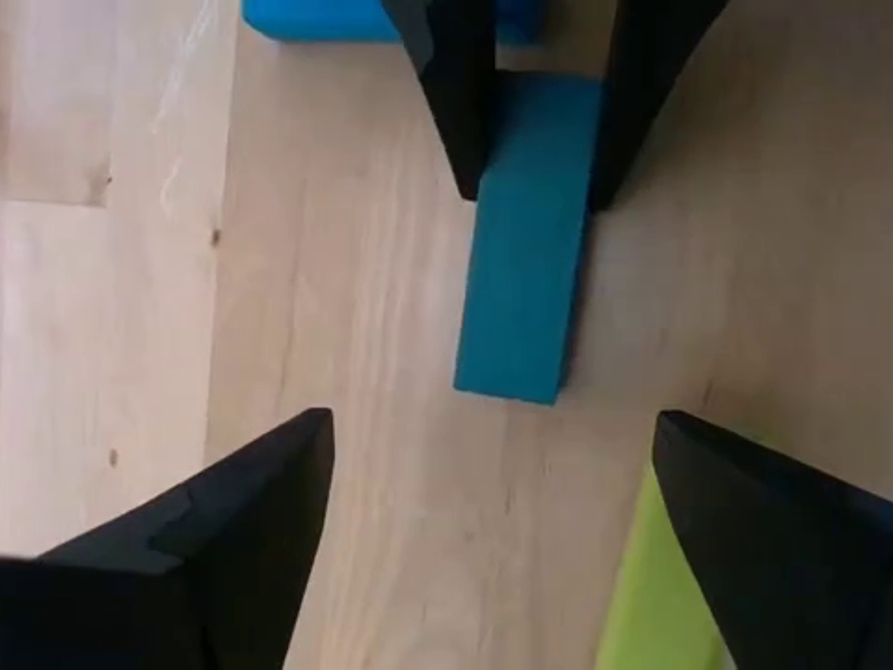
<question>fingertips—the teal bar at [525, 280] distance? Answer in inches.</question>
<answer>1.7</answer>
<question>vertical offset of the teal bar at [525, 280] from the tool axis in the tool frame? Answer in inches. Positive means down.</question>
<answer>-0.9</answer>
